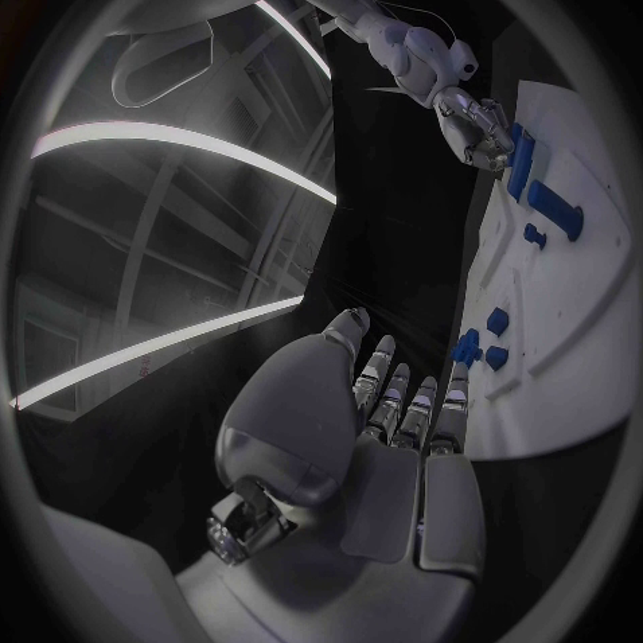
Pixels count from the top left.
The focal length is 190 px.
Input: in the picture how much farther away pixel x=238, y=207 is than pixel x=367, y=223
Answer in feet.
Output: roughly 2.1 ft
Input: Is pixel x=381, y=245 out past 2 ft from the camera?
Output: yes
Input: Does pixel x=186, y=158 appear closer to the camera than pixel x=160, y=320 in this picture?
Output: yes
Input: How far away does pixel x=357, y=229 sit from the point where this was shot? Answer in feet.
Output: roughly 4.8 ft
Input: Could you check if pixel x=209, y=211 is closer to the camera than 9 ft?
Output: yes
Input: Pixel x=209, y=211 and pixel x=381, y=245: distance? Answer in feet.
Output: roughly 6.5 ft
